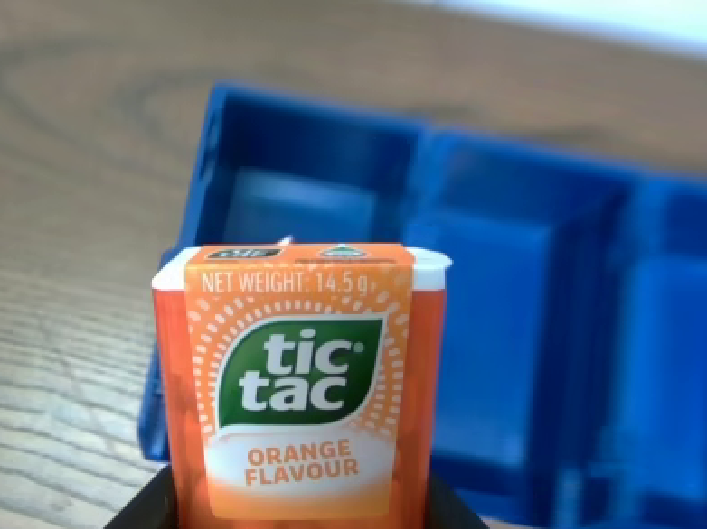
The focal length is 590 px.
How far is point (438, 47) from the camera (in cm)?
36.5
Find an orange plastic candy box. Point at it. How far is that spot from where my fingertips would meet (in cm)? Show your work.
Where the fingertips would meet: pixel (290, 507), depth ≈ 9.6 cm
Orange plastic candy box: pixel (299, 324), depth ≈ 7.2 cm
Ahead = object depth - fingertip depth = 7.2 - 9.6 = -2.4 cm
Right of the fingertips ≈ 0.1 cm
Down from the fingertips ≈ -3.2 cm
Total distance = √(ahead² + right² + down²) = √((-2.4)² + 0.1² + (-3.2)²) = 4.0 cm
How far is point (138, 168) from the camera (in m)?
0.336
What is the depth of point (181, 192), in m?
0.336
